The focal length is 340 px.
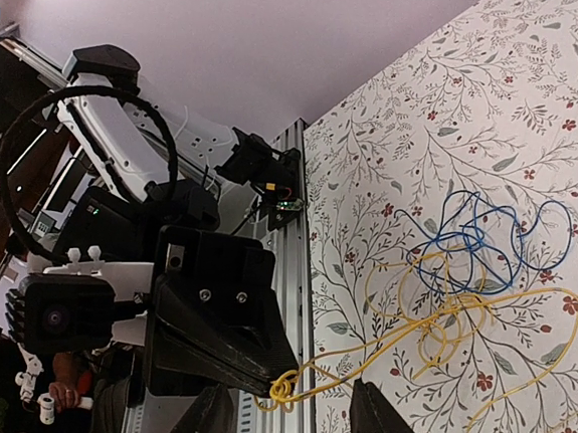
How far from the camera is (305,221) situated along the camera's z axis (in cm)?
54.9

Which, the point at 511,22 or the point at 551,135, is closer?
the point at 551,135

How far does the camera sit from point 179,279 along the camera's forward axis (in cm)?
16.8

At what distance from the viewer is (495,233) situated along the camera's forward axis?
29.5 cm

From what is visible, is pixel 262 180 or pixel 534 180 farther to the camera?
pixel 262 180

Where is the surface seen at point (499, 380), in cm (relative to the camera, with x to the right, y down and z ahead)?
(17.1, 13.1, 22.0)

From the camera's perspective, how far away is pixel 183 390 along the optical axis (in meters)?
0.175

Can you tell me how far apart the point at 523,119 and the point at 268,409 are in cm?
45.7

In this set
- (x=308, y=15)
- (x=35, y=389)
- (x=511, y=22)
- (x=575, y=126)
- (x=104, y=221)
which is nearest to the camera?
(x=104, y=221)

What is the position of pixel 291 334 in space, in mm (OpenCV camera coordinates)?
(3, 154, 431)

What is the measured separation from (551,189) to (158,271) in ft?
1.132

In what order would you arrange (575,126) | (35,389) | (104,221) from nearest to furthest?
(104,221) → (575,126) → (35,389)

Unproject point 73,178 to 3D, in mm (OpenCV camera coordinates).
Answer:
(-643, -118, 885)

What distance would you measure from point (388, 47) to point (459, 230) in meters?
0.504

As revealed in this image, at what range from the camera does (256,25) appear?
2.082 feet

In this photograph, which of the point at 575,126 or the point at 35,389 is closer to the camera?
the point at 575,126

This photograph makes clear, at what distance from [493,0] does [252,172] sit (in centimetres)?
56.7

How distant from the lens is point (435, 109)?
45.6cm

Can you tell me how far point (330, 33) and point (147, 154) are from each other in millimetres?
512

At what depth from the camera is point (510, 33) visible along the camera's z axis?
1.337 ft

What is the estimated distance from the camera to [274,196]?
603 mm

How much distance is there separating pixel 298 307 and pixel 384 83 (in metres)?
0.435

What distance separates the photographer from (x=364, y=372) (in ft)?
1.052
